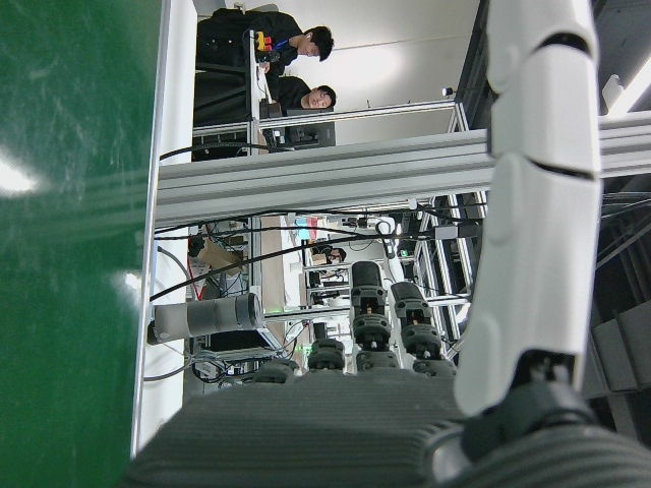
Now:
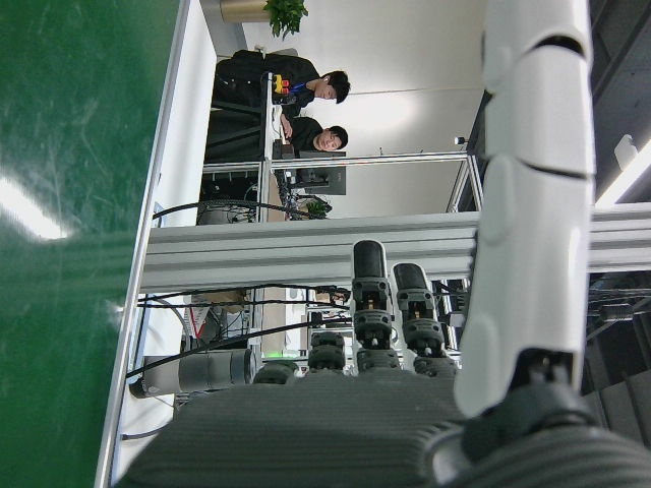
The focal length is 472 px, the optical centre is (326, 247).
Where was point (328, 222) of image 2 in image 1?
[320, 151]
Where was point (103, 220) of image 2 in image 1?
[122, 136]
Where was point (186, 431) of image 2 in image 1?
on the gripper
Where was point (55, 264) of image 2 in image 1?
[89, 166]
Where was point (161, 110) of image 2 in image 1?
[159, 45]
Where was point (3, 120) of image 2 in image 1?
[39, 35]
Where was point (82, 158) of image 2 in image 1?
[101, 78]
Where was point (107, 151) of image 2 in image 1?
[119, 76]
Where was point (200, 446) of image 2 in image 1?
on the gripper
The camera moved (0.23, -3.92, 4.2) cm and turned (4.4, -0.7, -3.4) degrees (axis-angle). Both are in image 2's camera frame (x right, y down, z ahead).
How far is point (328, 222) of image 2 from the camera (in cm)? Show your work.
Match in image 1: (320, 151)
Lens distortion: small
Without the rotation = (320, 151) rotated by (-4.4, 0.7, 3.4) degrees = (330, 188)
Shift in y = 188 - 222 = -34 px
Pixels from centre = 188 - 247 = -59 px
Depth = (focal length · move down - pixels from centre · move ahead) / shift = (472 · (-3.92) - (-59) · 4.2) / (-34) = (-1850.24 - (-247.8)) / (-34) = -1602.44 / (-34) = 47.1 cm
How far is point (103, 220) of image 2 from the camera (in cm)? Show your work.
Match in image 1: (122, 136)
Lens distortion: small
Without the rotation = (122, 136) rotated by (-4.4, 0.7, 3.4) degrees = (138, 163)
Shift in y = 163 - 220 = -57 px
Pixels from centre = 163 - 247 = -84 px
Depth = (focal length · move down - pixels from centre · move ahead) / shift = (472 · (-3.92) - (-84) · 4.2) / (-57) = (-1850.24 - (-352.8)) / (-57) = -1497.44 / (-57) = 26.3 cm
